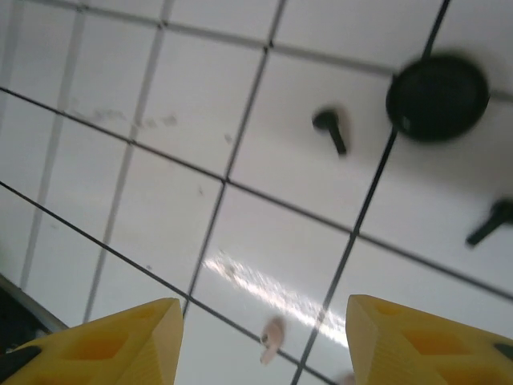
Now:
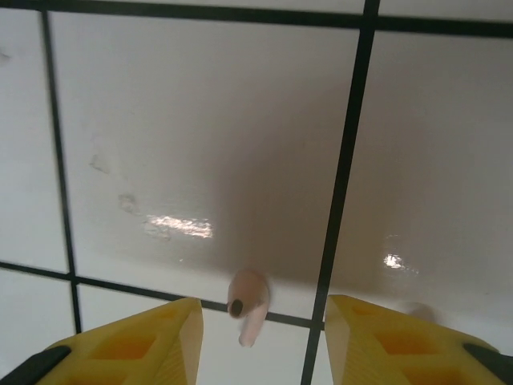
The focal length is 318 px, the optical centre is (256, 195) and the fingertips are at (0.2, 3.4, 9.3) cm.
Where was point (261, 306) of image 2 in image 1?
[277, 344]
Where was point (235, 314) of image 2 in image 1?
[263, 341]
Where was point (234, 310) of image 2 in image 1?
[263, 339]
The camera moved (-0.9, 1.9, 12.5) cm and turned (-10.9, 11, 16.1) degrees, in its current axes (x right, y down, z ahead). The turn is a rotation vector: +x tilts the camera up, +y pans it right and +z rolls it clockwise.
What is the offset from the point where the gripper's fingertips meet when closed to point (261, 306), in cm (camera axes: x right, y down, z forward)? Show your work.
In image 1: (277, 344)
Lens distortion: small
Corrected for the turn = (277, 344) rotated by (10.9, -11, -16.1) degrees = (247, 273)
Disparity in y = 273 - 306 = -33 px
Pixels from centre = 273 - 195 = 78 px
Depth = (focal length × move down - pixels from centre × move ahead) / disparity = (318 × 1.9 - 78 × 12.5) / (-33) = (604.2 - 975) / (-33) = -370.8 / (-33) = 11.2 cm
Right of the camera = (x - centre x) × depth / focal length = (261 - 256) × 11.2 / 318 = 0.2 cm
Down from the camera = (y - centre y) × depth / focal length = (306 - 195) × 11.2 / 318 = 3.9 cm
From the fingertips = (right, down, depth) - fingertips = (0.2, 3.9, 11.2) - (0.2, 3.4, 9.3) = (0.0, 0.5, 1.9) cm
Would closing now pinch that exact spot? maybe
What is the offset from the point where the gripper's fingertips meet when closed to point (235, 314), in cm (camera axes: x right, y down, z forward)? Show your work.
In image 1: (263, 341)
Lens distortion: small
Corrected for the turn = (263, 341) rotated by (10.9, -11, -16.1) degrees = (234, 275)
Disparity in y = 275 - 314 = -39 px
Pixels from centre = 275 - 195 = 80 px
Depth = (focal length × move down - pixels from centre × move ahead) / disparity = (318 × 1.9 - 80 × 12.5) / (-39) = (604.2 - 1000) / (-39) = -395.8 / (-39) = 10.1 cm
Right of the camera = (x - centre x) × depth / focal length = (235 - 256) × 10.1 / 318 = -0.7 cm
Down from the camera = (y - centre y) × depth / focal length = (314 - 195) × 10.1 / 318 = 3.8 cm
From the fingertips = (right, down, depth) - fingertips = (-0.7, 3.8, 10.1) - (0.2, 3.4, 9.3) = (-0.9, 0.4, 0.8) cm
Would closing now pinch that exact spot? maybe
